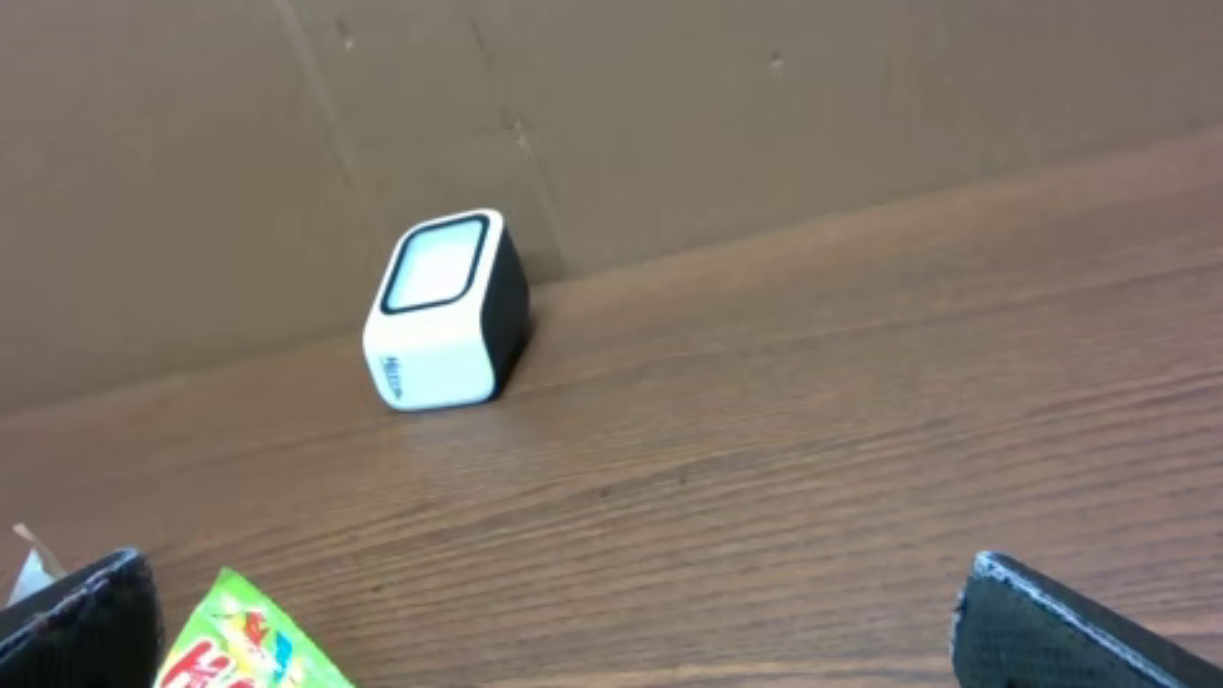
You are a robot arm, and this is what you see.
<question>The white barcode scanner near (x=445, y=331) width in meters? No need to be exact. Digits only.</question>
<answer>0.11</answer>
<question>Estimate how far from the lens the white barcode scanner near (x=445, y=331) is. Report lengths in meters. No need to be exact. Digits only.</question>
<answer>0.52</answer>
